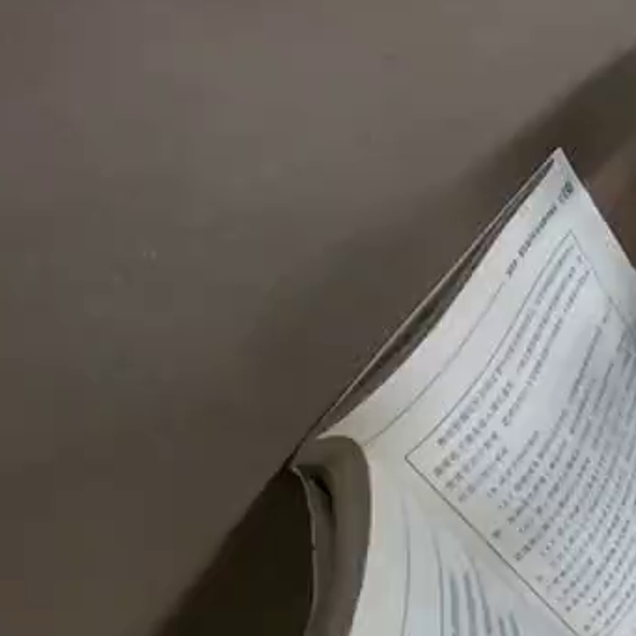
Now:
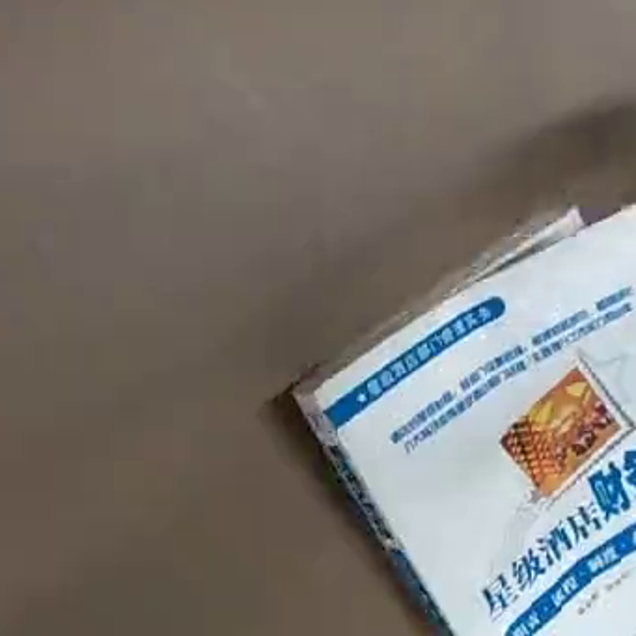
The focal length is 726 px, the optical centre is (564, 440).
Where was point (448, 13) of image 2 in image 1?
out of view
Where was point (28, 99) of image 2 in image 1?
out of view
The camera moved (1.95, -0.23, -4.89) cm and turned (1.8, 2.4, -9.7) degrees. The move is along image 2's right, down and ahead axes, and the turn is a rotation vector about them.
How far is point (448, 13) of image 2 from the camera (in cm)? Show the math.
In image 1: out of view, so can't triangulate
Estimated depth: about 31.5 cm
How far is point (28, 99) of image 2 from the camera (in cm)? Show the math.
In image 1: out of view, so can't triangulate
Estimated depth: about 21.1 cm
